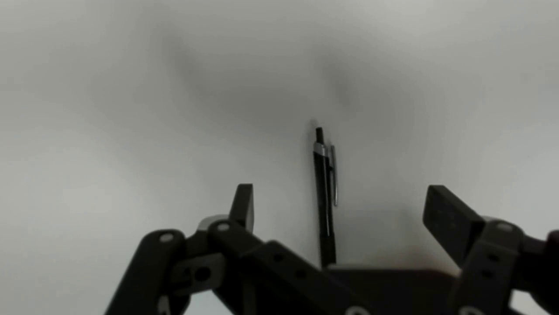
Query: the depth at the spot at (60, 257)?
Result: approx. 11.3 inches
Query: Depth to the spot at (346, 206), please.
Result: approx. 9.5 inches
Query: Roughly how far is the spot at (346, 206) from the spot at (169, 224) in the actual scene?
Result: approx. 5.6 inches
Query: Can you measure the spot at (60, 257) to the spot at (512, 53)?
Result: approx. 15.1 inches
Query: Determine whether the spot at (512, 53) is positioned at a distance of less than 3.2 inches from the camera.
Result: no
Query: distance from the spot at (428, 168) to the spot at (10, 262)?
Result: approx. 14.6 inches
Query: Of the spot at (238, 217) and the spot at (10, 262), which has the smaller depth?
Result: the spot at (238, 217)
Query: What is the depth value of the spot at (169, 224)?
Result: approx. 10.4 inches
